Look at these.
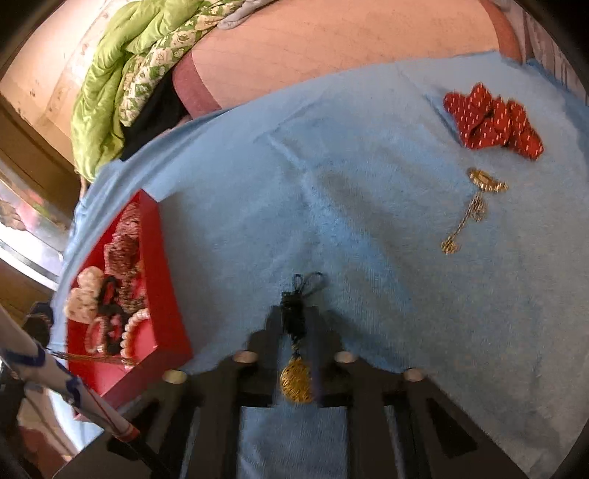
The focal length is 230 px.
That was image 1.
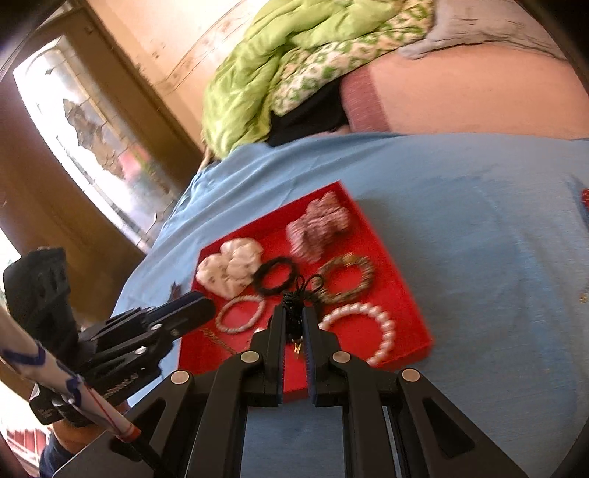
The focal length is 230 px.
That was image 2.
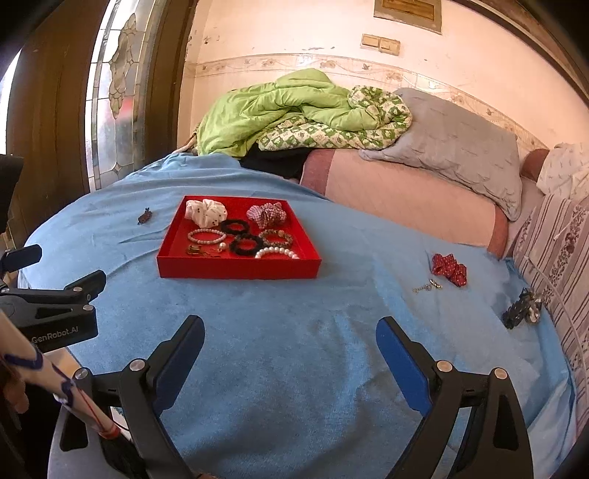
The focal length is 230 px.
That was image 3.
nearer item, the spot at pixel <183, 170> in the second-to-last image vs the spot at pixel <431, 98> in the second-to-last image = spot at pixel <431, 98> in the second-to-last image
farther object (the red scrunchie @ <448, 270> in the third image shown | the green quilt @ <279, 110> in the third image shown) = green quilt
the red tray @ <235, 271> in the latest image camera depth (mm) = 305
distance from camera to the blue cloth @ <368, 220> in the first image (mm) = 138
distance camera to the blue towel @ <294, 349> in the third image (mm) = 228
